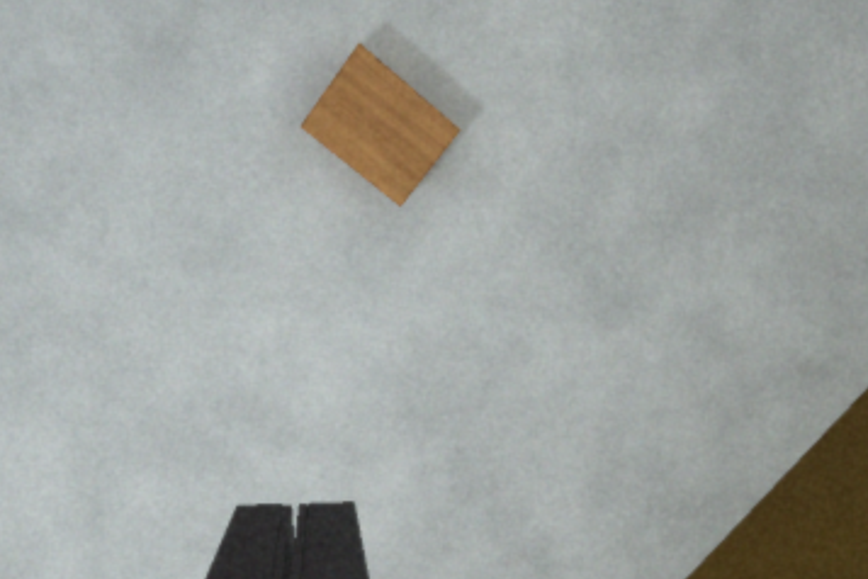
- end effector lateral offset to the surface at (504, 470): right: 11 cm
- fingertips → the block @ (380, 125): 29 cm
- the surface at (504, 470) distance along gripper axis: 30 cm
